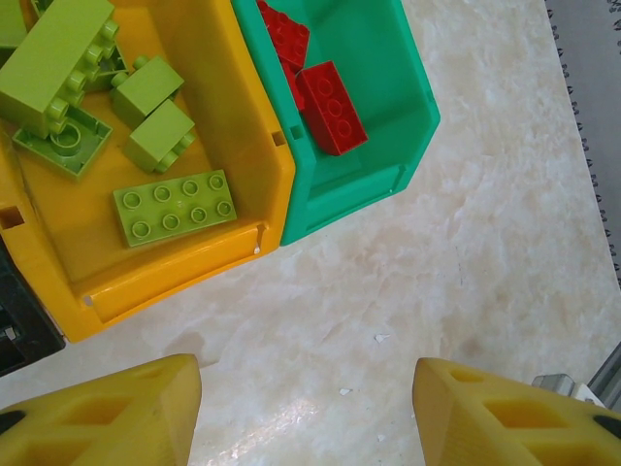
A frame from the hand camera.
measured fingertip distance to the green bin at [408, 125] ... 22cm
